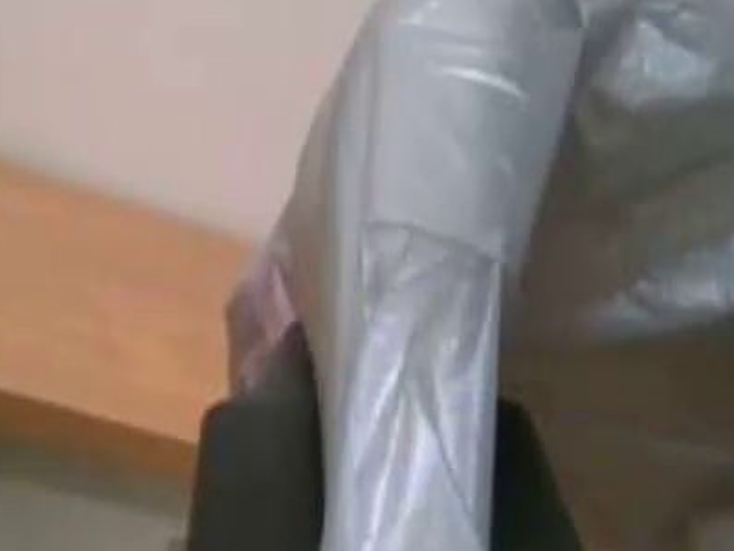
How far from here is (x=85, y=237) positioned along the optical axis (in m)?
0.513

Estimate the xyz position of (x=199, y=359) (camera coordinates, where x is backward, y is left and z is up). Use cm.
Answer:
(-39.9, 7.6, -2.8)

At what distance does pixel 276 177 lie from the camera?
66.2 cm

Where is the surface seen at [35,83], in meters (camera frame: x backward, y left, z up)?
(-0.606, 0.229, 0.099)

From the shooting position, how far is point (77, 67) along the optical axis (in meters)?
0.612

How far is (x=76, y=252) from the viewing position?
18.71 inches

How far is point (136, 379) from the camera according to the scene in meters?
0.348

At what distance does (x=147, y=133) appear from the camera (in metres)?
0.632

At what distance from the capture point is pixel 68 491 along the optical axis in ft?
1.061

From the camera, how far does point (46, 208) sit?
53.2 cm

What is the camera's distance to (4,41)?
0.596 metres
